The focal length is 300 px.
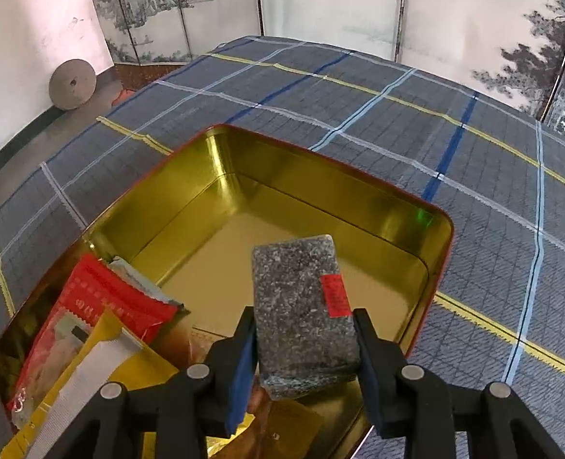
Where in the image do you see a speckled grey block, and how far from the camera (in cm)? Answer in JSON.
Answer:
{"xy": [302, 313], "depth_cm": 10.2}

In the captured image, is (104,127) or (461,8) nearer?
(104,127)

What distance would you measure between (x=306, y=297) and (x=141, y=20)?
177.2 cm

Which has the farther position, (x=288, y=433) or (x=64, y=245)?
(x=64, y=245)

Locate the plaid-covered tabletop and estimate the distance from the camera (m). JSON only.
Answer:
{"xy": [527, 201], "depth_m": 0.201}

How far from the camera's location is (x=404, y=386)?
0.069 meters

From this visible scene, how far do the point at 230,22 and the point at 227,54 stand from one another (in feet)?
2.489

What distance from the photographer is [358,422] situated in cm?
11.7

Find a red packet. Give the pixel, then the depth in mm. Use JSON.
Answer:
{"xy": [116, 303], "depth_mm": 117}

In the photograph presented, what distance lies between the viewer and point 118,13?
3.972 ft

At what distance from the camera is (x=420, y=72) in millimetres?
365

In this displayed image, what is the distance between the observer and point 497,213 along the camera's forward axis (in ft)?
0.641

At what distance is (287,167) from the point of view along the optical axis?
7.68 inches

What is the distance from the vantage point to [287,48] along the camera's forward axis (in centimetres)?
44.0

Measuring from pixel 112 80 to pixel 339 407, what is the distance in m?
3.152

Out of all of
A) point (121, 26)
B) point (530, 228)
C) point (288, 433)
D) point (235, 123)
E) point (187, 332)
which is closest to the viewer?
point (288, 433)

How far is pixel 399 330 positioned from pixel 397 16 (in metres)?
0.904

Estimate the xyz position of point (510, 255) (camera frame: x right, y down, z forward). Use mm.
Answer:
(166, 19, 171)

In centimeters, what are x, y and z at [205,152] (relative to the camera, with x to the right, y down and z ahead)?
(-5.6, -5.6, 20.5)

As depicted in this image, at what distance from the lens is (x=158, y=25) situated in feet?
3.859

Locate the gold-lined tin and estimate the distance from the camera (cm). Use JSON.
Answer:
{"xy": [411, 220], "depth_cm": 15.6}

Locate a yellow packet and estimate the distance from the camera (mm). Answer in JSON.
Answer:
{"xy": [82, 366], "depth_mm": 80}
